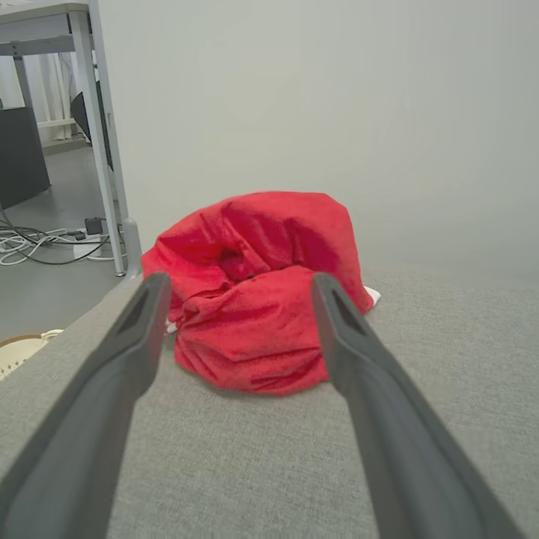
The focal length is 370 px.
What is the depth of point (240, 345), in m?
0.245
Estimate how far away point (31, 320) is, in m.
0.948
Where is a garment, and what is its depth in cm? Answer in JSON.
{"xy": [256, 287], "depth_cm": 25.5}
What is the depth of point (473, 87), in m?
0.585
